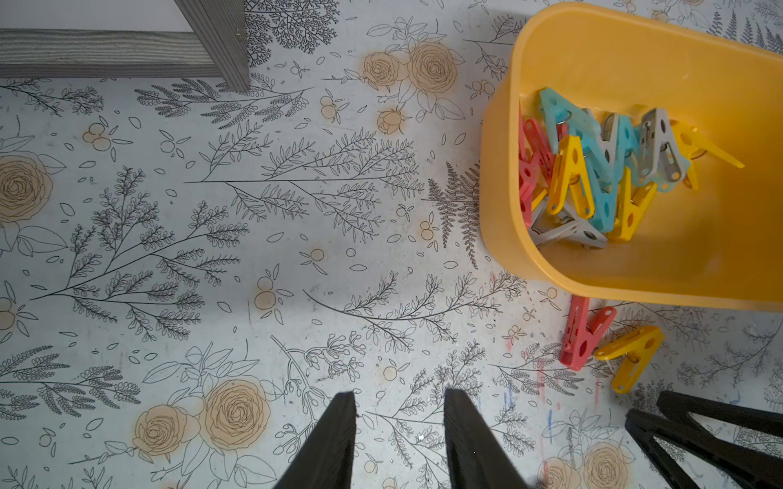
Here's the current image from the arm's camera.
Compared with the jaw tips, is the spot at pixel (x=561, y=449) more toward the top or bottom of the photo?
bottom
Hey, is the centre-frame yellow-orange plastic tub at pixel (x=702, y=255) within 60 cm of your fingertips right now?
yep
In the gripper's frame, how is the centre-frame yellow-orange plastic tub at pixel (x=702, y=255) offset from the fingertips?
right: 26.0 cm / down: 2.4 cm / forward: 13.9 cm
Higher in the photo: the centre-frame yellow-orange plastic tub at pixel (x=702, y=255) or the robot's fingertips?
the centre-frame yellow-orange plastic tub at pixel (x=702, y=255)
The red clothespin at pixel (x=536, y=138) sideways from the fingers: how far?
right: 10.9 cm
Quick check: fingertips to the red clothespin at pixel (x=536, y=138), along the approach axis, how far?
15.8 cm
